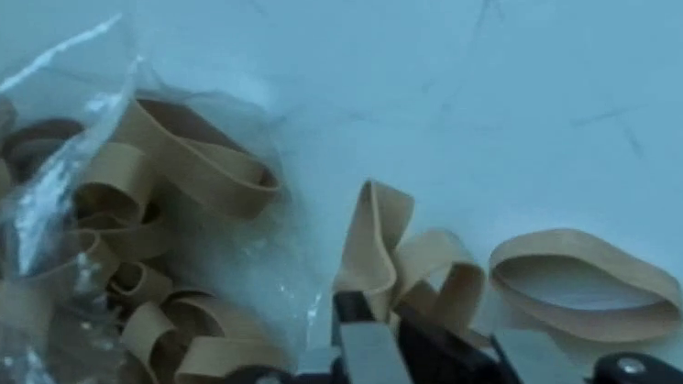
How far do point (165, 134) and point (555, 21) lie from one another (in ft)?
0.350

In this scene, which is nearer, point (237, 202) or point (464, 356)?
point (464, 356)

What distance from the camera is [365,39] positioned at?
18.9 cm

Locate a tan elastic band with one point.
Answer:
[373,241]

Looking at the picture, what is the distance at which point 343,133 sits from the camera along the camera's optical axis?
20.2 centimetres

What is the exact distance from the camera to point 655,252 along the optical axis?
0.657 ft

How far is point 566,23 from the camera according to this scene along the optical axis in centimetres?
17.7

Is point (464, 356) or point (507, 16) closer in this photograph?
point (464, 356)

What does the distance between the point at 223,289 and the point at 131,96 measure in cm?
7.6

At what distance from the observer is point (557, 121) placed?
0.188m

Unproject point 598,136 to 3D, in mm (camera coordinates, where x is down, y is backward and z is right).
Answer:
(-14, -188, 66)

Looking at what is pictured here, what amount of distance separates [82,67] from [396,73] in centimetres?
10.0

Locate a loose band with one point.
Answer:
(587, 286)

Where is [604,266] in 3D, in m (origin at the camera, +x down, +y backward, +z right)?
(0.021, -0.196, 0.072)

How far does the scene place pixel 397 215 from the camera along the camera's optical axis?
0.196m

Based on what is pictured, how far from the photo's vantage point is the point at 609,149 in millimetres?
189

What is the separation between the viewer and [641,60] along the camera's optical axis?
0.178 m

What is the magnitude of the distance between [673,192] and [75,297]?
175 millimetres
